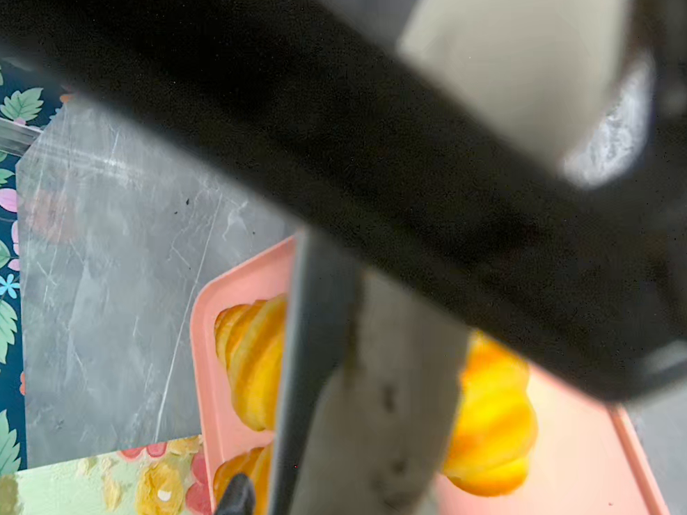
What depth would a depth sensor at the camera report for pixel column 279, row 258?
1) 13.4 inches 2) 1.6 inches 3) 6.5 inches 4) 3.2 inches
1) 13.4 inches

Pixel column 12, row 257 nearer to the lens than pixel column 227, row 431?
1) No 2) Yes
1) No

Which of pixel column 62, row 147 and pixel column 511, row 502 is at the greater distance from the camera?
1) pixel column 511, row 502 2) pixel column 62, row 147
2) pixel column 62, row 147

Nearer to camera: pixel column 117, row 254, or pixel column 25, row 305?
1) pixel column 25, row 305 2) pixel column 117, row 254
2) pixel column 117, row 254

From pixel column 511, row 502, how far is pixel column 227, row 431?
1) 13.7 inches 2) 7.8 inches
2) 7.8 inches

